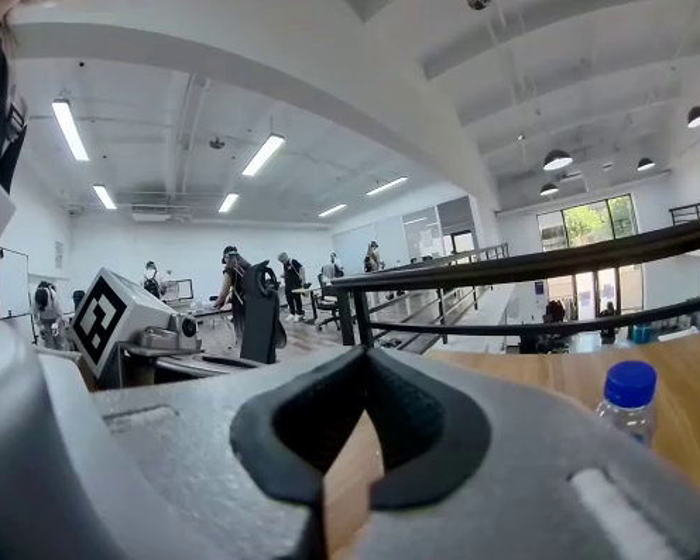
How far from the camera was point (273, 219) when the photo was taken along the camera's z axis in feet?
21.432

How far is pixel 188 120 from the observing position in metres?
2.301

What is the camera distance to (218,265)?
5819mm

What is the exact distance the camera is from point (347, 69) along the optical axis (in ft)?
4.011

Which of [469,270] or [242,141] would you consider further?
[242,141]

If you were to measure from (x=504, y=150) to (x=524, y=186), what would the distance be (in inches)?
63.06

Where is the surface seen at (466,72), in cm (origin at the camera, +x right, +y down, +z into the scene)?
(190.1, -329.6, 218.0)

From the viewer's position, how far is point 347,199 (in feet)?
19.611

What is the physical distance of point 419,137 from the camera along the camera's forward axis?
1.989 m

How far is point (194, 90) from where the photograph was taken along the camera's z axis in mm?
1801

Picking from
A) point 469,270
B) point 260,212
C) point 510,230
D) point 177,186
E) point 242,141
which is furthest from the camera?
point 260,212

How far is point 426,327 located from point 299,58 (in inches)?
69.11

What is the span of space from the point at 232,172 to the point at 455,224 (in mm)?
5861

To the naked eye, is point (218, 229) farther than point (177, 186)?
Yes

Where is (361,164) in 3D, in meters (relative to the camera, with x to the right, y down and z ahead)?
(0.304, -3.051, 5.099)

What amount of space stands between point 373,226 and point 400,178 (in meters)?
1.511

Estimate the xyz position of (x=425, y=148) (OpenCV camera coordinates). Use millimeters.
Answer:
(867, -1482, 2057)

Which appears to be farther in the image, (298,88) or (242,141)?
(242,141)

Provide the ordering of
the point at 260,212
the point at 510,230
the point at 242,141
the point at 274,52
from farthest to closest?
1. the point at 260,212
2. the point at 510,230
3. the point at 242,141
4. the point at 274,52

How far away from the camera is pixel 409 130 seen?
1.830 meters

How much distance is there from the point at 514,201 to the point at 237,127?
7.565 meters

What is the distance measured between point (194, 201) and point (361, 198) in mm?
4900

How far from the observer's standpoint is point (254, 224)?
6.382 metres
